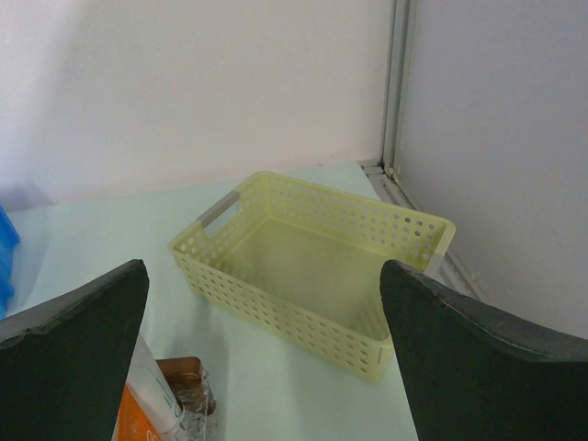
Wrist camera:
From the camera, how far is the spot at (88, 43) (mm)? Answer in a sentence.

From the viewpoint of this photo, the spot at (88, 43) is 600 millimetres away.

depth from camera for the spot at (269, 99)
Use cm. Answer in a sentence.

Measured from the camera, the spot at (269, 99) is 71.2 centimetres away.

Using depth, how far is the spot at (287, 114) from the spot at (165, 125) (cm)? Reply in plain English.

Straight-line distance, the spot at (287, 114) to the spot at (165, 125): 22.3 centimetres.

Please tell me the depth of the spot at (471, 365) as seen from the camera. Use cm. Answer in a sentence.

The depth of the spot at (471, 365) is 8.8 centimetres.

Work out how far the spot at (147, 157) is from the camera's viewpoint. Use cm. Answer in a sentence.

Seen from the camera, the spot at (147, 157) lies at a depth of 73.3 centimetres.

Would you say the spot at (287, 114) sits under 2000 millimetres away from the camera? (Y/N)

Y

